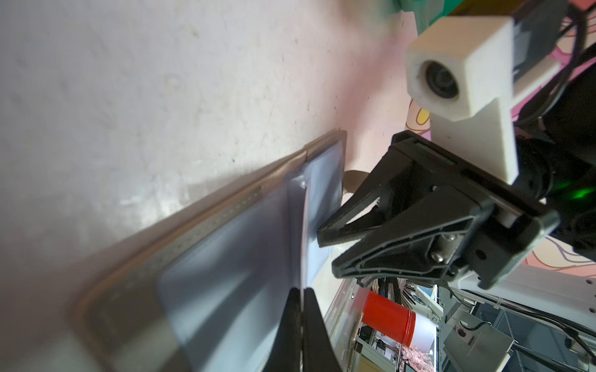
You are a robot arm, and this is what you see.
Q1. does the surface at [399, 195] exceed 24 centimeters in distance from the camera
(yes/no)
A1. no

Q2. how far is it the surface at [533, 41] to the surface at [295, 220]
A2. 11.7 centimeters

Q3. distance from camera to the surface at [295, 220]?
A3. 11.2 centimeters

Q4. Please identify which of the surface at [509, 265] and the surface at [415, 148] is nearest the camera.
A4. the surface at [509, 265]

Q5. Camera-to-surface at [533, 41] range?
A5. 7.6 centimeters

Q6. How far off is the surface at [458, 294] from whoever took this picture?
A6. 69.3 centimeters

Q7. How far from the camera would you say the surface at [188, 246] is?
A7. 6.5 centimeters

